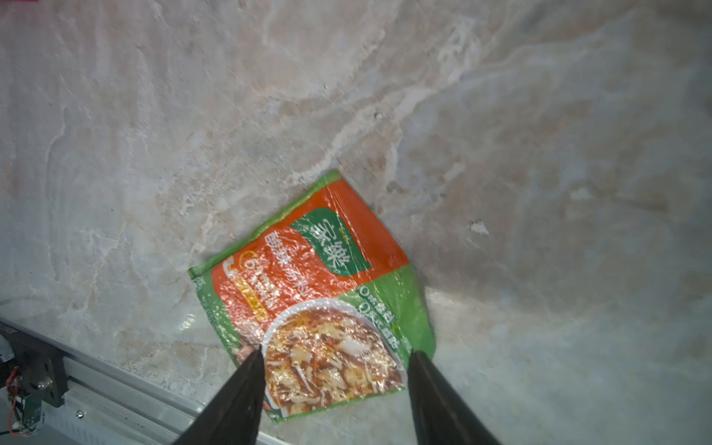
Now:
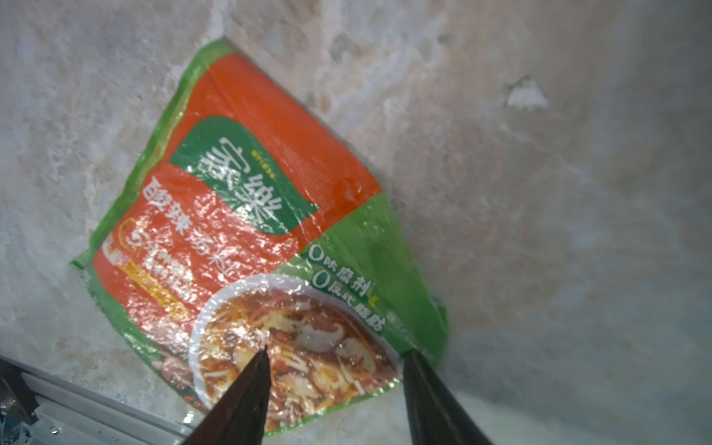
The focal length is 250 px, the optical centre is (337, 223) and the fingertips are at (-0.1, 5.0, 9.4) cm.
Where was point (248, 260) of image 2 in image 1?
[319, 288]
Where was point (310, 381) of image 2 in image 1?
[342, 376]
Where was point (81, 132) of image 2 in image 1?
[216, 190]
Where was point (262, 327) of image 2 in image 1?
[316, 333]
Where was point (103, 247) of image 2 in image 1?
[223, 265]
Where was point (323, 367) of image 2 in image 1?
[353, 367]
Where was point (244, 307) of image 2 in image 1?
[308, 318]
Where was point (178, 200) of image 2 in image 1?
[286, 246]
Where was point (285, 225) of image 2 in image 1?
[349, 271]
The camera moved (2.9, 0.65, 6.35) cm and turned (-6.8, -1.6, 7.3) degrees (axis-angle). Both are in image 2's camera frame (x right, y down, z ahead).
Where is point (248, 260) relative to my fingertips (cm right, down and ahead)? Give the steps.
Same point in image 1: (319, 288)
Lens distortion: small
Corrected for the turn = (319, 288) rotated by (6.8, 1.6, -7.3) degrees = (333, 258)
Parallax in x = 333 - 248 = 85 px
Pixels from centre = 333 - 337 = -4 px
Depth = (focal length · move right - pixels from centre · move ahead) / parallax = (250 · 2.9 - (-4) · 6.35) / 85 = (725 - (-25.4)) / 85 = 750.4 / 85 = 8.8 cm
Right of the camera = (x - centre x) · depth / focal length = (248 - 337) · 8.8 / 250 = -3.1 cm
Down from the camera = (y - centre y) · depth / focal length = (260 - 223) · 8.8 / 250 = 1.3 cm
Offset = (right, down, depth) - fingertips = (-3.1, 1.3, 8.8) - (-0.1, 5.0, 9.4) = (-3.0, -3.7, -0.6) cm
Would the fingertips close on that exact spot? no
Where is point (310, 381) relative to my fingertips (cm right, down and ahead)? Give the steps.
Same point in image 1: (342, 376)
Lens distortion: small
Corrected for the turn = (342, 376) rotated by (6.8, 1.6, -7.3) degrees = (365, 336)
Parallax in x = 365 - 310 = 55 px
Pixels from centre = 365 - 337 = 28 px
Depth = (focal length · move right - pixels from centre · move ahead) / parallax = (250 · 2.9 - 28 · 6.35) / 55 = (725 - 177.8) / 55 = 547.2 / 55 = 9.9 cm
Right of the camera ≈ -1.0 cm
Down from the camera ≈ 5.9 cm
Offset = (right, down, depth) - fingertips = (-1.0, 5.9, 9.9) - (-0.1, 5.0, 9.4) = (-0.9, 0.9, 0.5) cm
Would the fingertips close on that exact spot? maybe
